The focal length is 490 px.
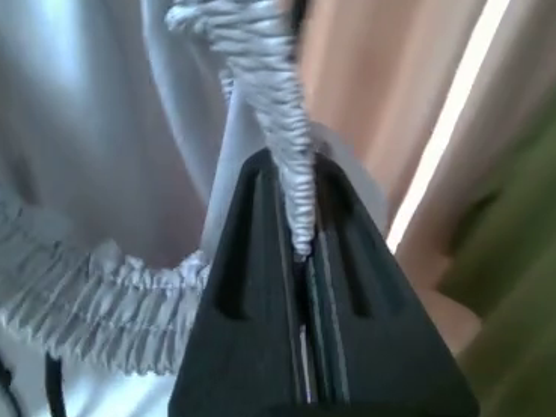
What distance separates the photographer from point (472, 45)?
58.0 cm

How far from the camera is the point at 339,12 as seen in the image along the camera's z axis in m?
0.68

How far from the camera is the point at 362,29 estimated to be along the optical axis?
2.161 feet

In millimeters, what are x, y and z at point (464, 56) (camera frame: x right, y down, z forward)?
(225, -185, 593)

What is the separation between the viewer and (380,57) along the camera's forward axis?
2.187 ft

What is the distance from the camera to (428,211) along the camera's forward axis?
75.5 cm

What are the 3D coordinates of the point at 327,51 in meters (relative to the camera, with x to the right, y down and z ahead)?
(0.074, -0.239, 0.737)

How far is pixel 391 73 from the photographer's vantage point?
2.188 ft

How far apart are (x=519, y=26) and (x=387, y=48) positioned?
0.531 feet

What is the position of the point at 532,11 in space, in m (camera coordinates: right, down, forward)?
(0.274, -0.214, 0.529)

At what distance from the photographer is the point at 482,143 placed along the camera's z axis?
0.65 m

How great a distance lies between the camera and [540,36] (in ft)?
1.78

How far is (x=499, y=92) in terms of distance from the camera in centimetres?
59.6
